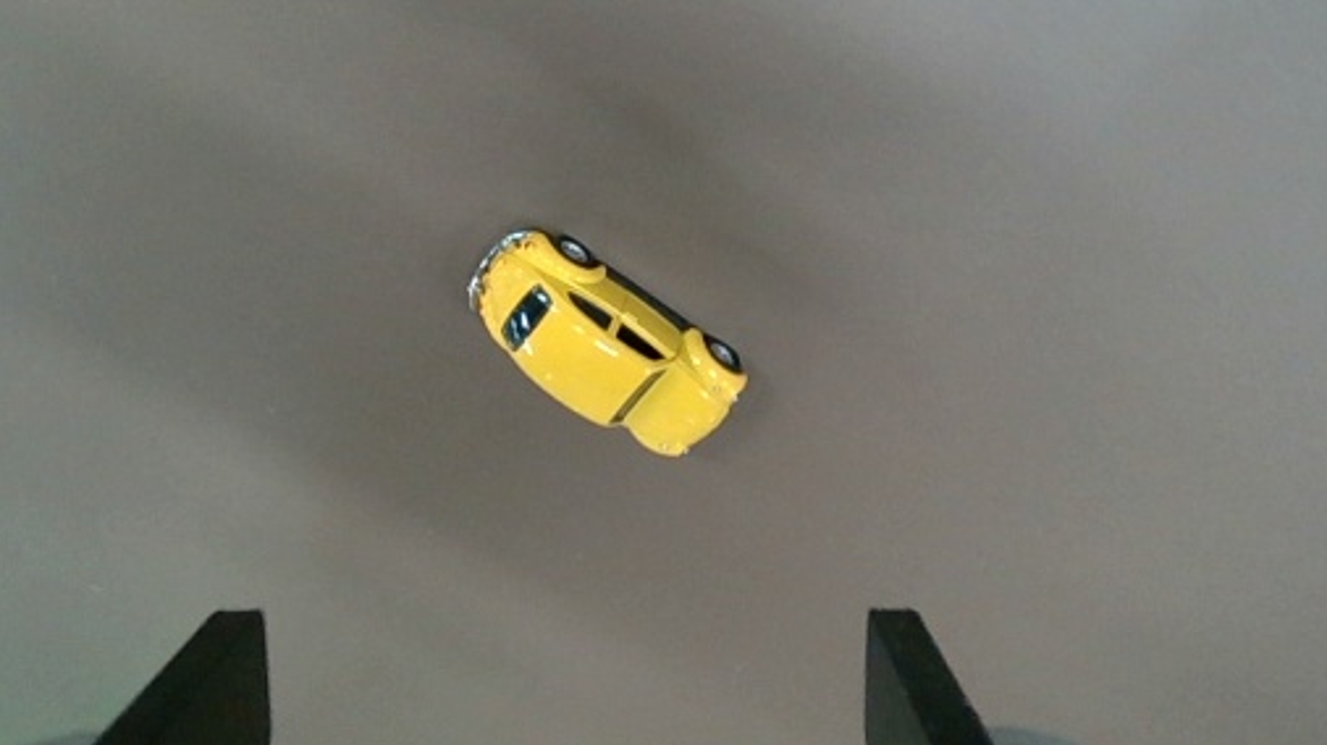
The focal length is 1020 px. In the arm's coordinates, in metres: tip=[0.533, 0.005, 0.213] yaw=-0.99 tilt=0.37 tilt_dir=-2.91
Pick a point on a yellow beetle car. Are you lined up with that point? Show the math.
Yellow beetle car: pixel (612, 352)
Spot straight below the gripper: (687, 154)
Gap right in the image ≈ -0.023 m
Gap up in the image ≈ -0.060 m
Image right, in the arm's axes = (cos(yaw), sin(yaw)) = (cos(-0.99), sin(-0.99)) = (0.549, -0.836)
Image up, in the arm's axes = (-sin(yaw), cos(yaw)) = (0.836, 0.549)
Move = gap right × image right + gap up × image up = -0.023 × (0.549, -0.836) + (-0.060) × (0.836, 0.549) = (-0.063, -0.014) m
New position = tip + move = (0.533, 0.005) + (-0.063, -0.014) = (0.470, -0.009) m
Distance to move = √((-0.063)² + (-0.014)²) = 0.065 m
Lined up (within 0.02 m)? 0.065 ≥ 0.02, so no
